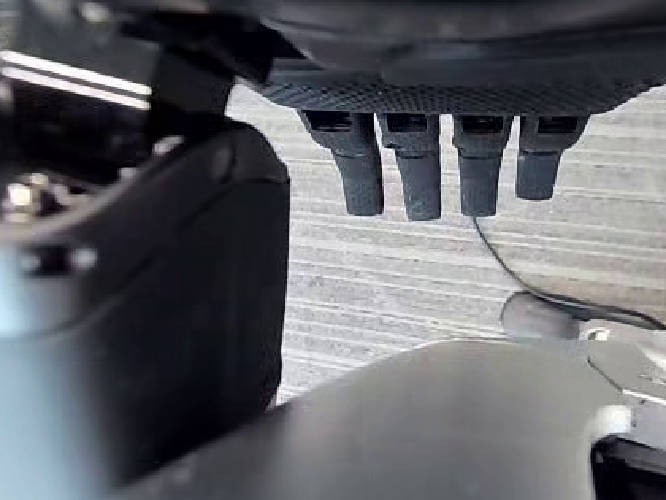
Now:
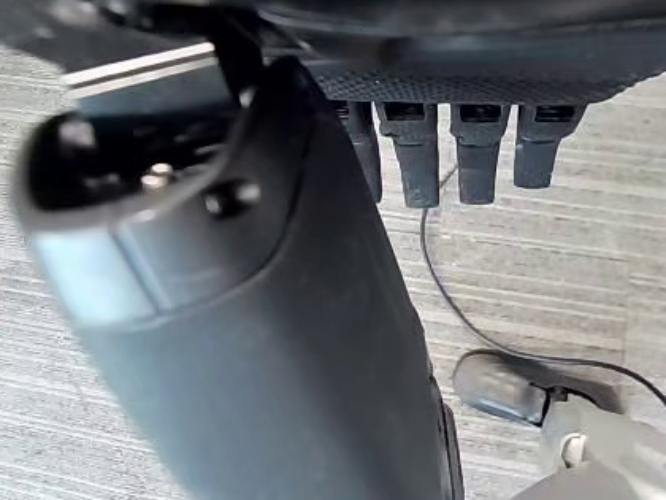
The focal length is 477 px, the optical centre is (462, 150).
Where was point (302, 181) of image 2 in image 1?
on the gripper
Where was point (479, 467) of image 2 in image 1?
hidden
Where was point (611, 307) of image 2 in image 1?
[655, 248]
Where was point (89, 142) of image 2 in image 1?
on the gripper
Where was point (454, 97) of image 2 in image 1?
on the gripper
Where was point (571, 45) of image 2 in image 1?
on the gripper
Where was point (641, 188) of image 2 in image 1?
out of view
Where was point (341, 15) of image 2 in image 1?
on the gripper
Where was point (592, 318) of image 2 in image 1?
[636, 259]
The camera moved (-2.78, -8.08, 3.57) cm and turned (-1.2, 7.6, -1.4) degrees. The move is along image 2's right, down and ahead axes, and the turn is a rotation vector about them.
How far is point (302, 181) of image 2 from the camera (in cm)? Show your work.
In image 1: it moves with the camera, so can't triangulate
Depth ≈ 6.5 cm
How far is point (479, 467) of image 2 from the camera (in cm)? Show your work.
In image 1: hidden, so can't triangulate
Depth ≈ 62.9 cm
